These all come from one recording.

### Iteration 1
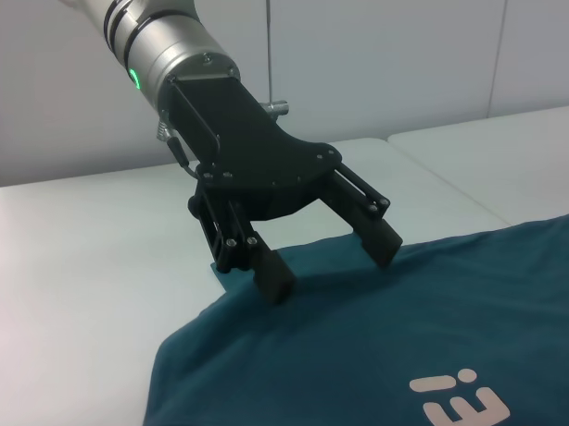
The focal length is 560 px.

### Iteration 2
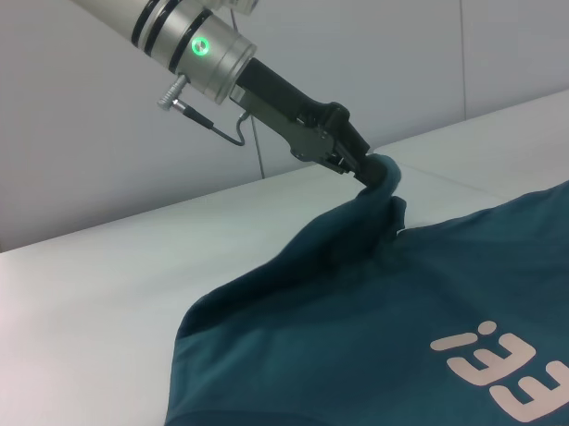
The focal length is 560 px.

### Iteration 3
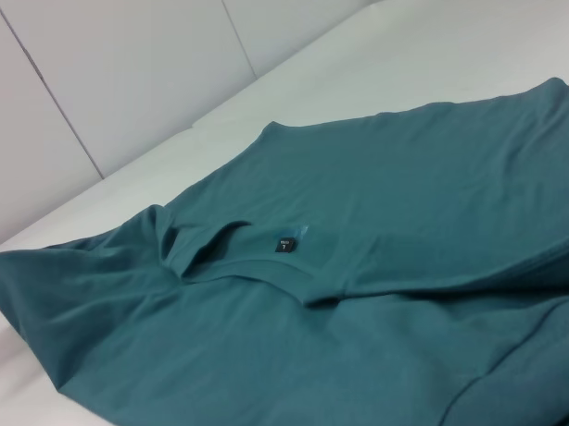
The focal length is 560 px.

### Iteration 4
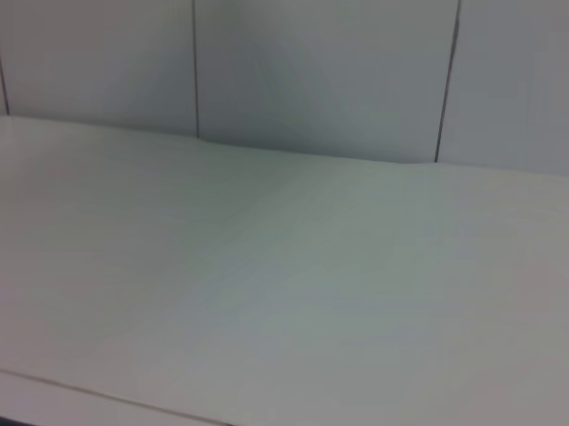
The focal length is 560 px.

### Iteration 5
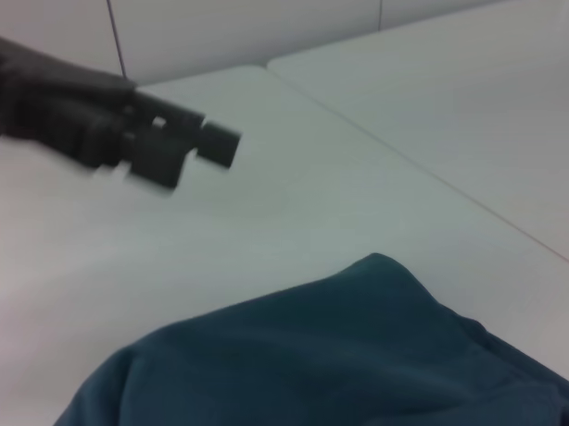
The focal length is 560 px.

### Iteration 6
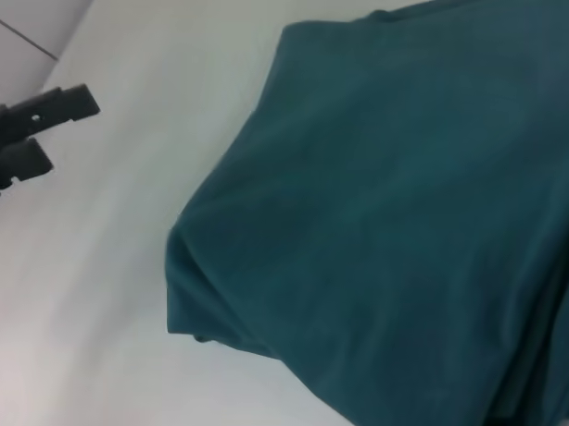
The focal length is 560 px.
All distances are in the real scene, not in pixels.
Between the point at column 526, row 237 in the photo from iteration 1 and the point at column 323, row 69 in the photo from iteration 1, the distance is 15.5 inches.
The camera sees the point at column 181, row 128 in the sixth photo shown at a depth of 20.0 inches.
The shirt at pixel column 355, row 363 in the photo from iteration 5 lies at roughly 13.4 inches from the camera.
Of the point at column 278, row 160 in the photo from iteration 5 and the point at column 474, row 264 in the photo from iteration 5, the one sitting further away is the point at column 278, row 160 in the photo from iteration 5.
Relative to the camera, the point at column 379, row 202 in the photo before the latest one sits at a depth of 18.8 inches.
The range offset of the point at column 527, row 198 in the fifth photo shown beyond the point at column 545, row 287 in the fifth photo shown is 3.4 inches.
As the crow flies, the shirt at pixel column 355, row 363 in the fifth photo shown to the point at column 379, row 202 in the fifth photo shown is 6.9 inches.
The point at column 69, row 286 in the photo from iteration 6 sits 20.5 inches from the camera.
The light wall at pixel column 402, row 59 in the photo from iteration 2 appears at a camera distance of 35.9 inches.
